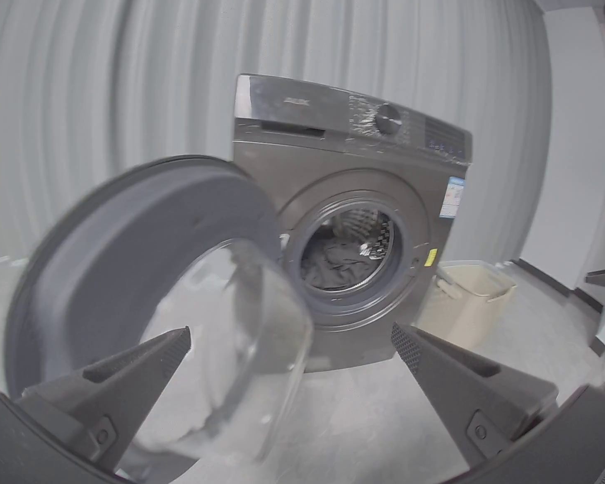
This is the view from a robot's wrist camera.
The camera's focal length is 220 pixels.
From the cream perforated laundry basket at (470, 302) to the point at (304, 44) it is 1.21 m.
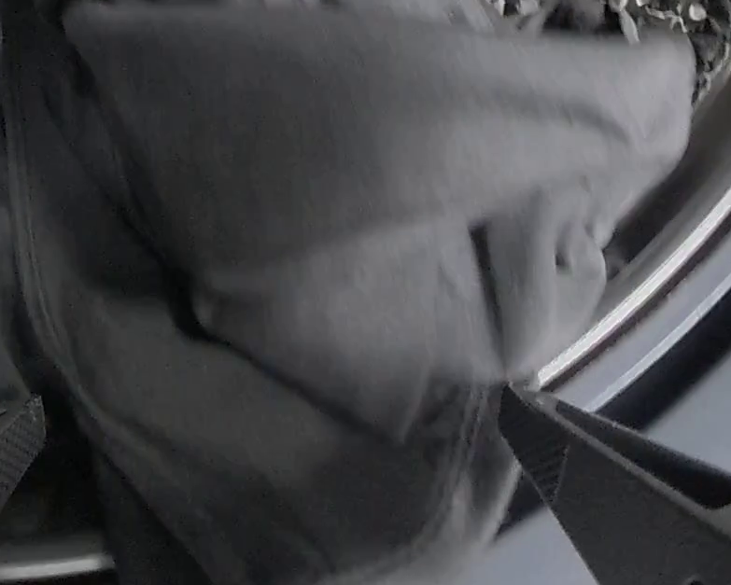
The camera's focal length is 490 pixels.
From the point at (629, 536) to the point at (680, 233) it is 0.09 m.
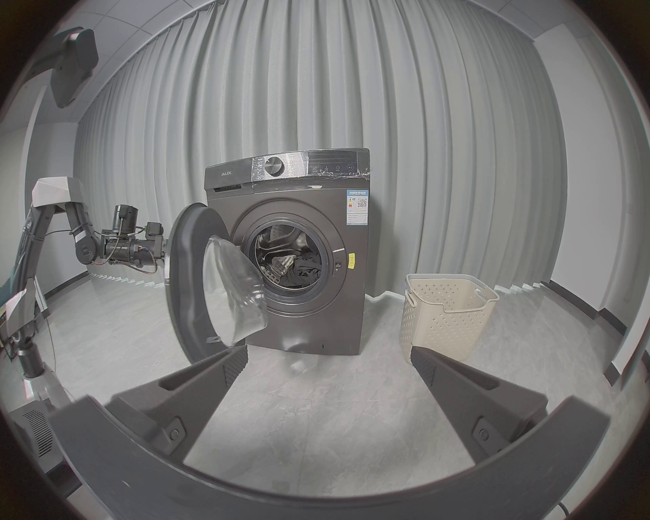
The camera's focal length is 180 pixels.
From the machine at (305, 258) to the point at (329, 308) it is 0.26 m.
